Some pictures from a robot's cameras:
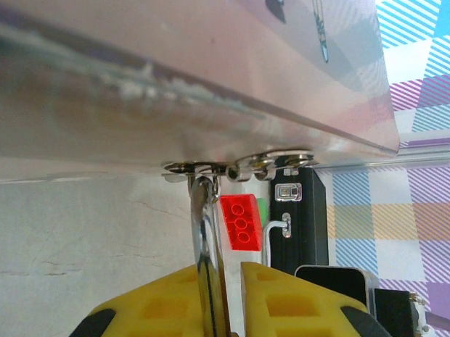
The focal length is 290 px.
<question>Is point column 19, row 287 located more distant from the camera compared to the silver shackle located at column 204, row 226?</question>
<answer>Yep.</answer>
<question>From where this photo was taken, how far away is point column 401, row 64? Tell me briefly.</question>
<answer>Close to 0.490 m.</answer>
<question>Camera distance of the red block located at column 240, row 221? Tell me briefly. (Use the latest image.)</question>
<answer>0.288 m or so.</answer>
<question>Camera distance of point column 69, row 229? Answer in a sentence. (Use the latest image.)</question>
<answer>That's 0.133 m.</answer>
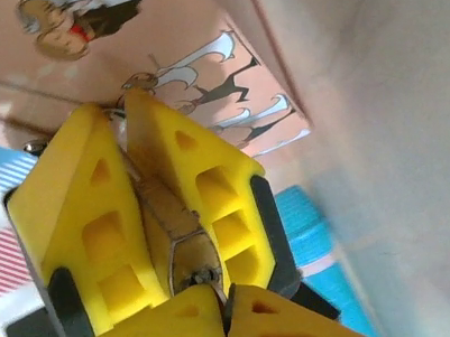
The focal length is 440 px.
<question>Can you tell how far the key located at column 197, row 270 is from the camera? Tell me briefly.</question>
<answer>0.096 m or so.</answer>
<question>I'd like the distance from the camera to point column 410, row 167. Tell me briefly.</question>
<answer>Depth: 0.214 m.</answer>
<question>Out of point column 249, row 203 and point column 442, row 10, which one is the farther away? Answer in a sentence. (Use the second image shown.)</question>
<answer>Point column 442, row 10 is farther.</answer>
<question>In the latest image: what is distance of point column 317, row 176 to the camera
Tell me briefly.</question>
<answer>Estimated at 0.349 m.</answer>
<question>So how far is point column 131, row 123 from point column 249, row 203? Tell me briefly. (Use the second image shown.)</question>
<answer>approx 0.037 m</answer>
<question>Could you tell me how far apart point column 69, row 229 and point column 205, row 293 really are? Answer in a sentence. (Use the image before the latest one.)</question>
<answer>The distance is about 0.097 m.</answer>
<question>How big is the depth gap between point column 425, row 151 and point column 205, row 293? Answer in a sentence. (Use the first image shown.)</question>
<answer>Point column 425, row 151 sits 0.623 m further back.</answer>
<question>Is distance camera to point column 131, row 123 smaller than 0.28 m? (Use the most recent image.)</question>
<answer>Yep.</answer>
